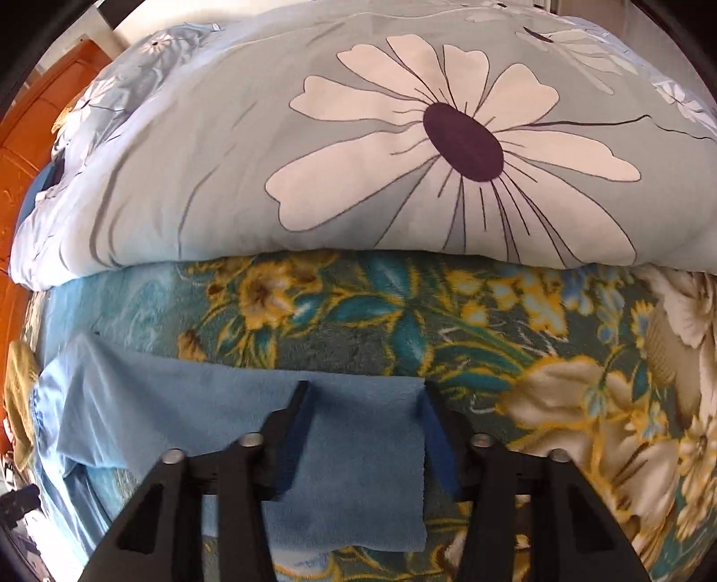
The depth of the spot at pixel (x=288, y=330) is 12.8 cm.
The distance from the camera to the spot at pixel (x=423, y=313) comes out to 12.0 cm.
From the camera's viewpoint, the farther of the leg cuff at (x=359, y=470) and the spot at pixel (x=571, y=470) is the leg cuff at (x=359, y=470).
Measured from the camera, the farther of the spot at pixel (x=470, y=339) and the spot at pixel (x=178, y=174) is the spot at pixel (x=178, y=174).
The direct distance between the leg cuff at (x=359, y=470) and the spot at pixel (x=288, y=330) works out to 7.2 cm.
